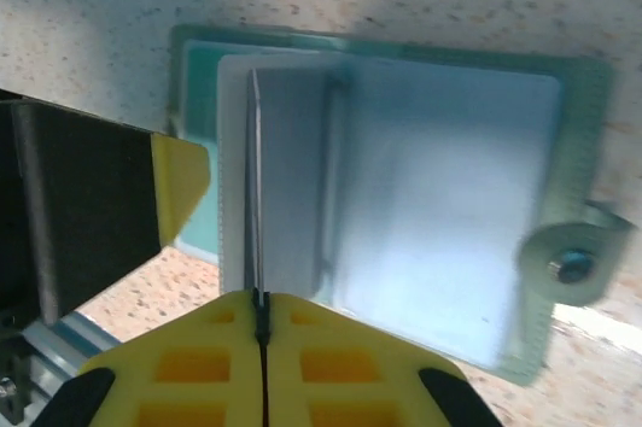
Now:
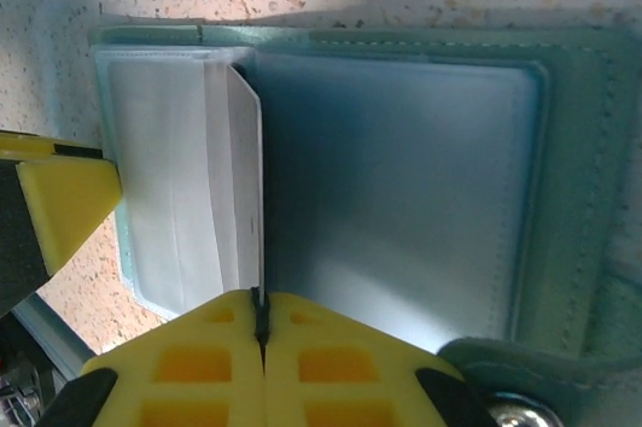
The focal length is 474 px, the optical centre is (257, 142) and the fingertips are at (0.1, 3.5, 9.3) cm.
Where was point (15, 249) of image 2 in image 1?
[137, 215]
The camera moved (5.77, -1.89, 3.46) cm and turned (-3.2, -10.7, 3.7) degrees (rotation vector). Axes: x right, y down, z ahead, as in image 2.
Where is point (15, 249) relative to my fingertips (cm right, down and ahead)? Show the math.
Same point in image 1: (137, 215)
Lens distortion: small
With the camera's turn undone = (137, 215) rotated by (3.2, 10.7, -3.7) degrees = (232, 191)
Parallax in x = 232 - 15 = 217 px
Pixels from centre = 232 - 257 = -25 px
Depth = (focal length × move right - pixels from centre × move ahead) / parallax = (474 × 5.77 - (-25) × 3.46) / 217 = (2734.98 - (-86.5)) / 217 = 2821.48 / 217 = 13.0 cm
Right of the camera = (x - centre x) × depth / focal length = (15 - 257) × 13.0 / 474 = -6.6 cm
Down from the camera = (y - centre y) × depth / focal length = (249 - 142) × 13.0 / 474 = 2.9 cm
Offset = (right, down, depth) - fingertips = (-6.6, 2.9, 13.0) - (0.1, 3.5, 9.3) = (-6.7, -0.6, 3.7) cm
Would the fingertips close on that exact spot? no
